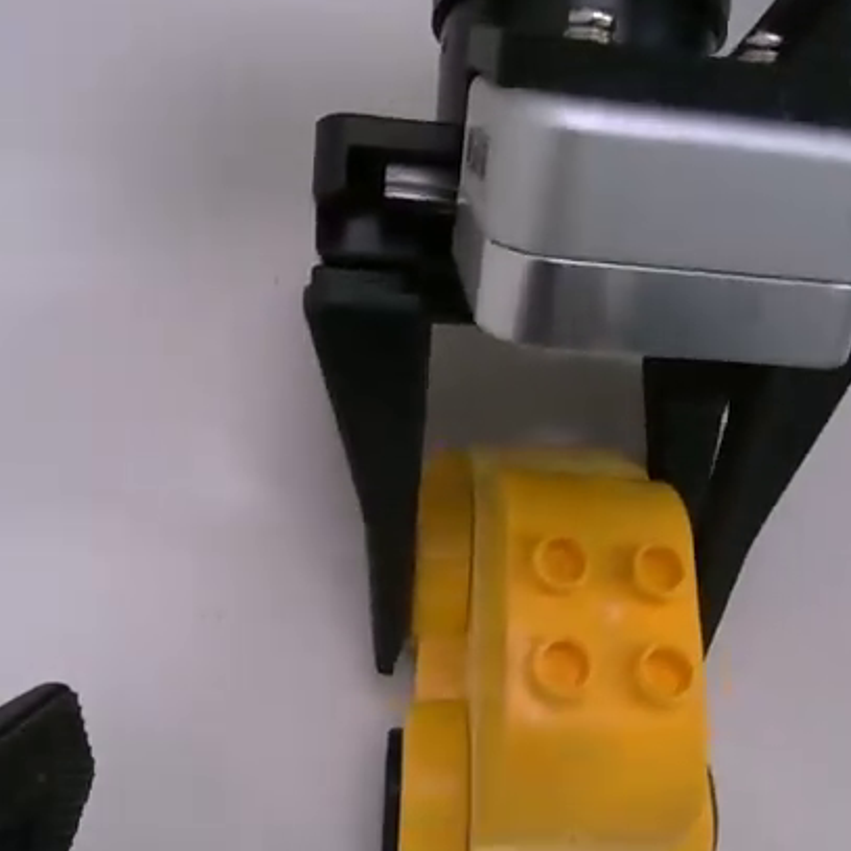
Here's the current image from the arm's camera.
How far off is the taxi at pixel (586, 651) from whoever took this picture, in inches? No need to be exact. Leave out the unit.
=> 5
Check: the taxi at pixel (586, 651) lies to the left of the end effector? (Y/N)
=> N
